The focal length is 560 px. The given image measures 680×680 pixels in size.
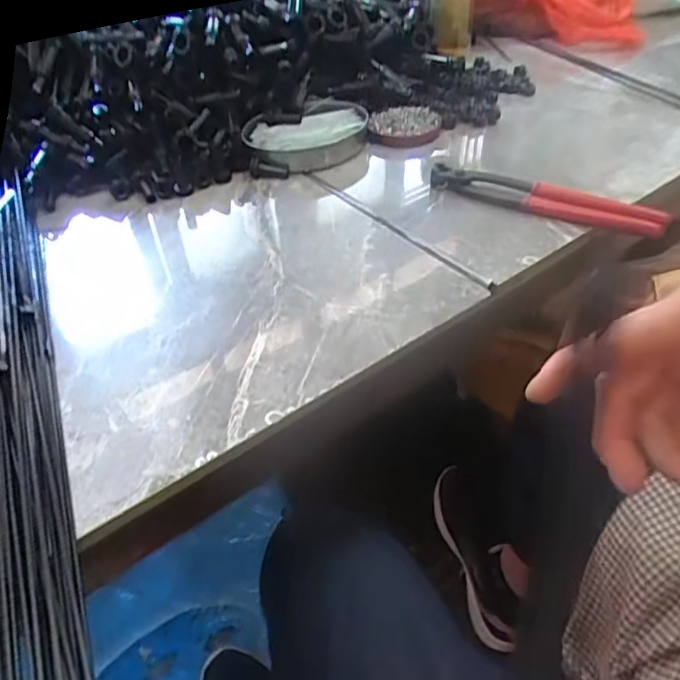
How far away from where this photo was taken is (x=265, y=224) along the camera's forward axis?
0.501 meters

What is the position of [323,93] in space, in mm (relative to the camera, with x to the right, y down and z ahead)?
(-20, -290, 663)

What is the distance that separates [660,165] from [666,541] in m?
0.337

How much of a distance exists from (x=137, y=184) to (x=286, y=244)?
18.4cm

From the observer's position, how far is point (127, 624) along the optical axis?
0.961 meters

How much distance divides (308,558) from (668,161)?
49.4 centimetres

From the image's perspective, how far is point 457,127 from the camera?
628mm

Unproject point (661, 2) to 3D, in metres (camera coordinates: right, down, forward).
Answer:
(0.462, -0.486, 0.809)

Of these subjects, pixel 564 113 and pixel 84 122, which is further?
pixel 564 113

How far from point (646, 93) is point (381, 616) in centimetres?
64.7

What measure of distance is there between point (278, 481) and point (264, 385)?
2.730ft

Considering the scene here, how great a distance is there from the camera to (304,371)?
1.215 feet

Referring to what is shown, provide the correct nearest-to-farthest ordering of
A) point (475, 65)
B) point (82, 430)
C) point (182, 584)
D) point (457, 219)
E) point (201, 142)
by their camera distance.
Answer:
point (82, 430), point (457, 219), point (201, 142), point (475, 65), point (182, 584)

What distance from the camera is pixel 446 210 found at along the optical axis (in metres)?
0.502

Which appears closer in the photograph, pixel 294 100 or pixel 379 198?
pixel 379 198

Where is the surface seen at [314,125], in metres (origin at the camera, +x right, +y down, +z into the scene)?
(-0.027, -0.229, 0.602)

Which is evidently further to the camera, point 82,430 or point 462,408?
point 462,408

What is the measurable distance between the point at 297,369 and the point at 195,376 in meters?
0.068

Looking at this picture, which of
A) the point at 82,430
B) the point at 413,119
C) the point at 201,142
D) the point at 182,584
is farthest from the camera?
the point at 182,584

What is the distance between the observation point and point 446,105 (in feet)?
2.071

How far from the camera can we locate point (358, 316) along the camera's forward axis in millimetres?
409

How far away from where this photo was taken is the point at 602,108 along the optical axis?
64.7cm

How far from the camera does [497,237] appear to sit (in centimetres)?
46.8
